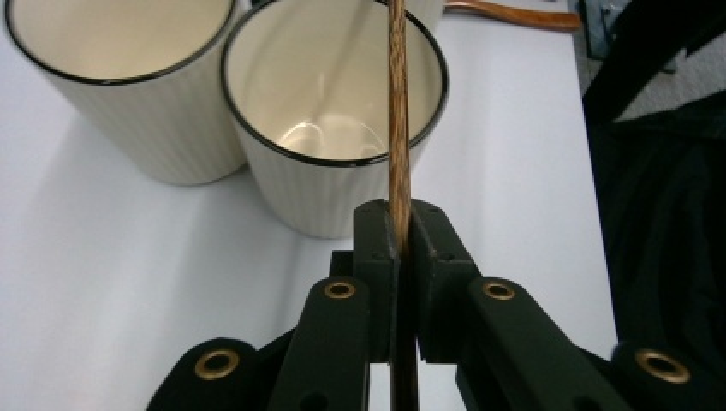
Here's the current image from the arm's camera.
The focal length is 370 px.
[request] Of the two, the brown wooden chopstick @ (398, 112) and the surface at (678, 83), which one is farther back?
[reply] Looks like the surface at (678, 83).
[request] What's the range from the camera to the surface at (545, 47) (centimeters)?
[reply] Roughly 29.3 cm.
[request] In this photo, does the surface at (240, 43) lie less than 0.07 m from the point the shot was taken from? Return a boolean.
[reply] False
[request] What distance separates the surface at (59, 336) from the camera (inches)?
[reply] Depth: 7.3 in.
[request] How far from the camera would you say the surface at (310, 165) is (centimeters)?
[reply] I'd say 12.8 cm.
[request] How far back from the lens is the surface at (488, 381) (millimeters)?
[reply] Roughly 66 mm from the viewpoint.
